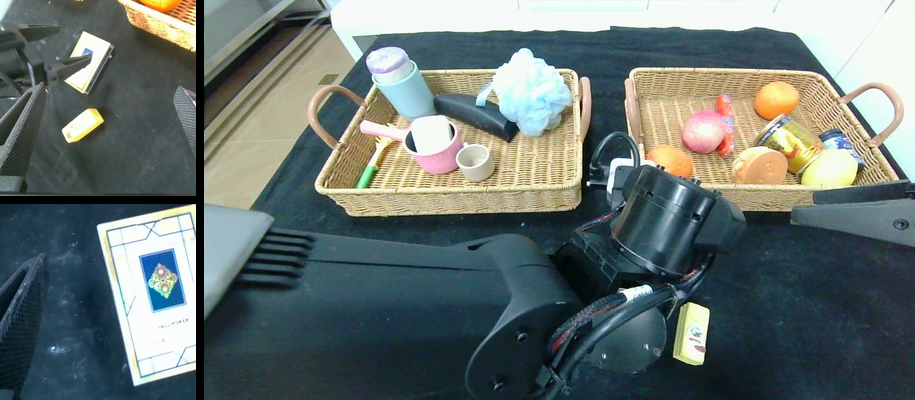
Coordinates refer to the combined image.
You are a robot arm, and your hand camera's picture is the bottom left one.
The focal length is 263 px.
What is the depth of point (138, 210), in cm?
16.8
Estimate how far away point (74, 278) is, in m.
0.16
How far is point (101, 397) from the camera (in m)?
0.16
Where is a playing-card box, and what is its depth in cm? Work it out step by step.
Position in the image: (163, 291)
Edge pixels: (146, 215), (183, 372)
Span in pixels = √((183 − 146)² + (372 − 215)²) = 161 px
Physical span ≈ 9.7 cm
Distance = focal length × physical span ÷ span in pixels = 263 × 9.7 ÷ 161 = 15.8 cm
